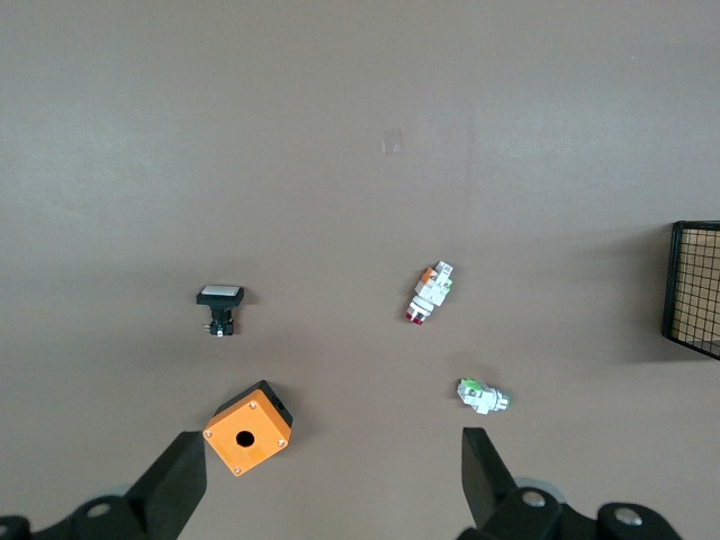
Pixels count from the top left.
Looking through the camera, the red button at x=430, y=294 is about 528 mm away.
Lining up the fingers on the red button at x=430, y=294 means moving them 90 mm right and 7 mm up.
